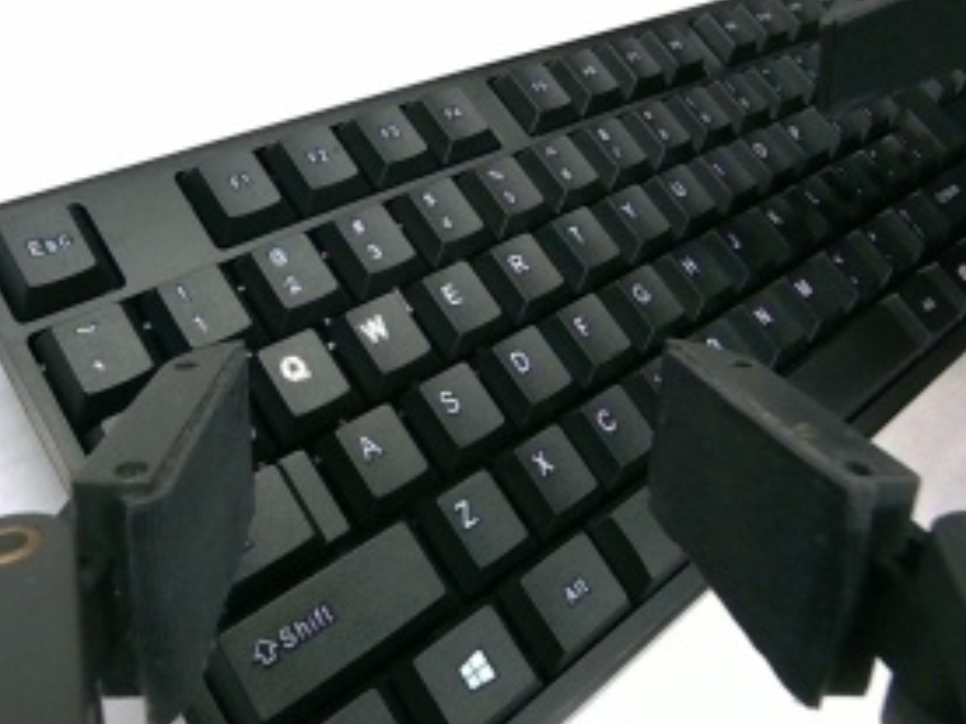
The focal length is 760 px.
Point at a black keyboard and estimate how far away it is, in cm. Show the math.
Position in the image: (456, 243)
Edges: (475, 71), (640, 646)
Size in pixels = √((640 − 475)² + (646 − 71)²) = 598 px
Physical size ≈ 13.6 cm
Depth = focal length × physical size ÷ size in pixels = 760 × 13.6 ÷ 598 = 17.3 cm
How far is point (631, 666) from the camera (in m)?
0.150
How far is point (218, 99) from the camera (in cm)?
18.9
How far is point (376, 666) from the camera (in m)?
0.122
